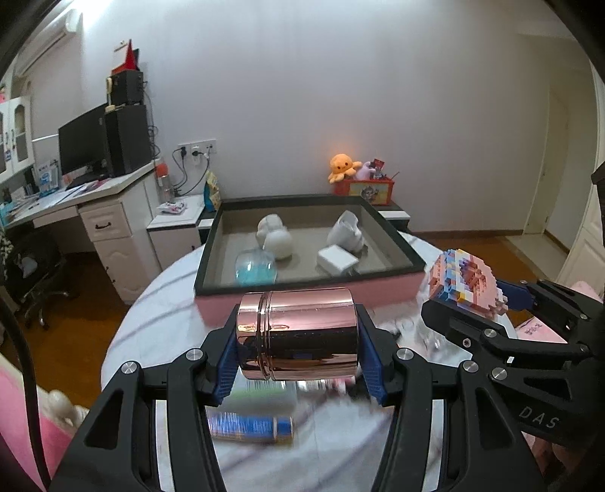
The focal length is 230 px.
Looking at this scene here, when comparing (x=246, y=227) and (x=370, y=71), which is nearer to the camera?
(x=246, y=227)

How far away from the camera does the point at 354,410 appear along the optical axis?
0.17 m

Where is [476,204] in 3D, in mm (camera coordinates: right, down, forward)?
(1642, -414, 1642)

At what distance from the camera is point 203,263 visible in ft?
0.87

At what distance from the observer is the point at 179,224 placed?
1.04 metres

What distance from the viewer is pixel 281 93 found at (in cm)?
108.6

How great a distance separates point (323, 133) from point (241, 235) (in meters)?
1.09

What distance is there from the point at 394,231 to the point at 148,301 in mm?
367

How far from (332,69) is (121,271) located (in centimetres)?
160.8

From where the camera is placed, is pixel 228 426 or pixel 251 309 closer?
pixel 251 309

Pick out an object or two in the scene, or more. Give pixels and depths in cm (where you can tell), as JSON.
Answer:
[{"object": "white block", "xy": [336, 260], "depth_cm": 31.1}, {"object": "monitor", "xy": [83, 145]}, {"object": "shiny rose-gold metal canister", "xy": [297, 333], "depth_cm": 8.5}, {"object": "blue tube", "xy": [251, 427], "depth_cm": 14.3}]

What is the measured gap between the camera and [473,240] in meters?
1.78

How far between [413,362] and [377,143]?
149.7 cm

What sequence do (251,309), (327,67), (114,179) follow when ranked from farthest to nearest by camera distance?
1. (327,67)
2. (114,179)
3. (251,309)

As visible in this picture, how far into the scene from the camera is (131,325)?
0.750 ft

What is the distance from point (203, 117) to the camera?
1094mm

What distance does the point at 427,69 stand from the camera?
1.02 metres

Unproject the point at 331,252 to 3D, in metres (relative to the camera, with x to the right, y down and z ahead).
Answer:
(0.049, 0.004, 0.325)
